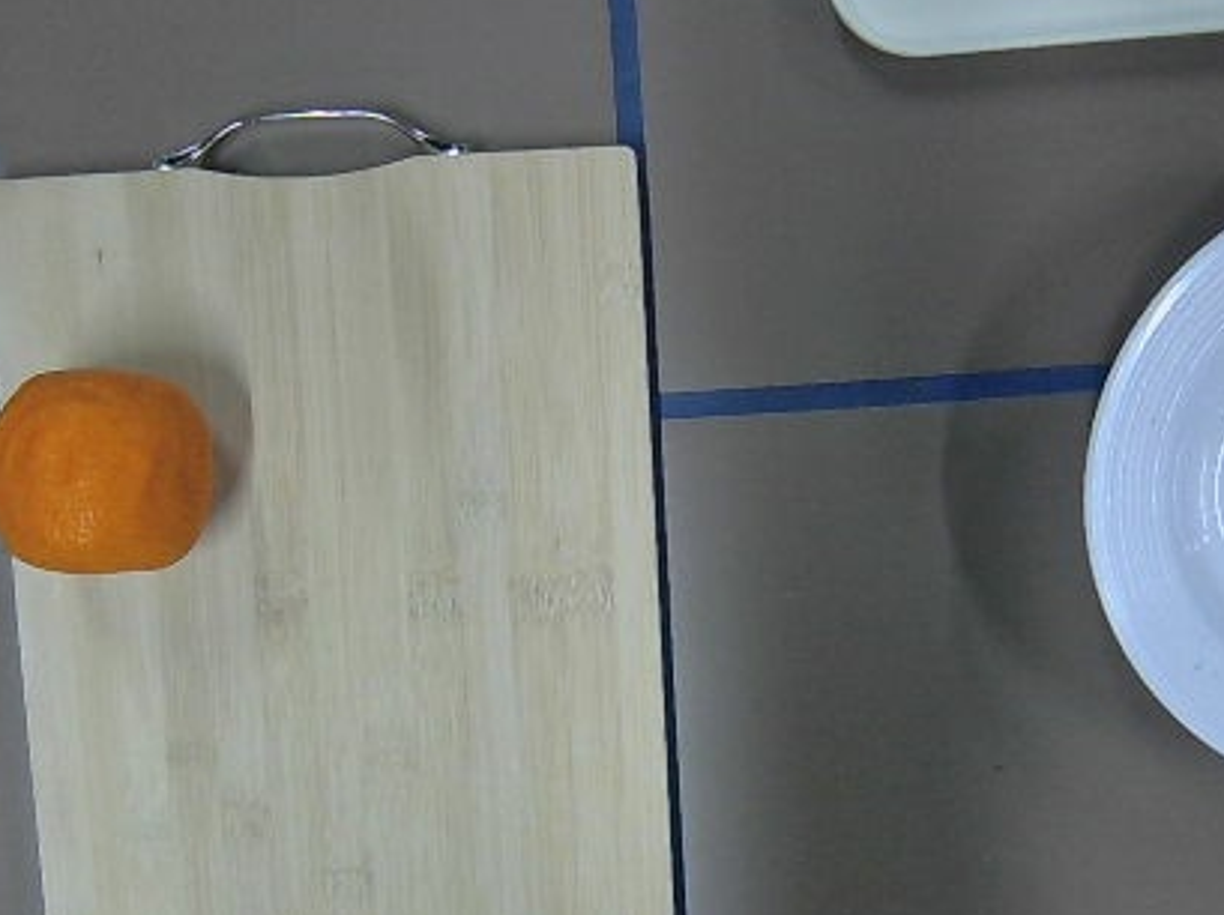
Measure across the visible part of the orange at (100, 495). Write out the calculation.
Physical size ≈ 6.8 cm
Edge pixels: (100, 369), (100, 572)
Size in the image = 572 − 369 = 203 px
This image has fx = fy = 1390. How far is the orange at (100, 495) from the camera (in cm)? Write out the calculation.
Depth = focal length × physical size / size in the image = 1390 × 6.8 / 203 = 46.6 cm
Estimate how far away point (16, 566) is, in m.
0.525
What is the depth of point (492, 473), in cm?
51.4
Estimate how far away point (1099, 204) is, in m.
0.509
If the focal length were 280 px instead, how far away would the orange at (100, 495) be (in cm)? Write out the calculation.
Depth = focal length × physical size / size in the image = 280 × 6.8 / 203 = 9.4 cm
